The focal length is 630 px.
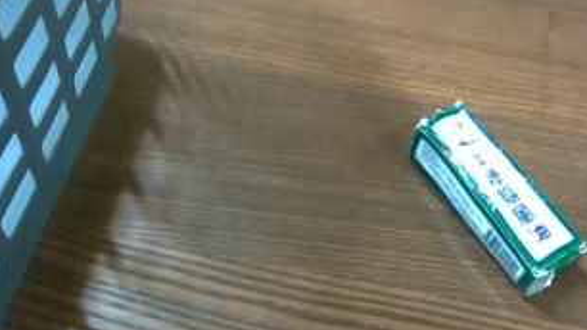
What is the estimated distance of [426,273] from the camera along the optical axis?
11.29 inches

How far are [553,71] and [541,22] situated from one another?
0.147 feet

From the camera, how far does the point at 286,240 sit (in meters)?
0.297

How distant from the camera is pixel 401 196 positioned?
12.28 inches

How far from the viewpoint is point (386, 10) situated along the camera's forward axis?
1.297 ft

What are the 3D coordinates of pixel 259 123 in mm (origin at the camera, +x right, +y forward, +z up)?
(-17, 339, 22)

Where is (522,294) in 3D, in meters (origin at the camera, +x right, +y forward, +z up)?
(0.108, 0.279, -0.061)

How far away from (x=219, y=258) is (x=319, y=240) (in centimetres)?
4.7

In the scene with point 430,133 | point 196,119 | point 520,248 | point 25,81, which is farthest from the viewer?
point 196,119

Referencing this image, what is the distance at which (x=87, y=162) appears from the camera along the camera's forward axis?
324 millimetres

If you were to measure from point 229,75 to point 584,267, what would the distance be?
0.215 metres

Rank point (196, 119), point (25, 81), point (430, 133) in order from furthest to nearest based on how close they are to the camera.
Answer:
point (196, 119) → point (430, 133) → point (25, 81)

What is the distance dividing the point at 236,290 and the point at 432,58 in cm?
18.5

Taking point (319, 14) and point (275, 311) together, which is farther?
point (319, 14)

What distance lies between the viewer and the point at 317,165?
0.323 metres

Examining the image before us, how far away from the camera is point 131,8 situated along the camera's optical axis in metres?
0.391

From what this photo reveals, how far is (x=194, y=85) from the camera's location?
0.355 meters

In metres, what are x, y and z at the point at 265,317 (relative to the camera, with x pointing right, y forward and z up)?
(-0.012, 0.274, -0.067)

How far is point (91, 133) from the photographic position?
0.335 metres

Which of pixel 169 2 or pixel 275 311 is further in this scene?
pixel 169 2

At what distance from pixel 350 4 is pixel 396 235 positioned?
16.8 cm

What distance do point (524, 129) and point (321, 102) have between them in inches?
4.51

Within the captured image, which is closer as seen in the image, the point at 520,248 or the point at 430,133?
the point at 520,248
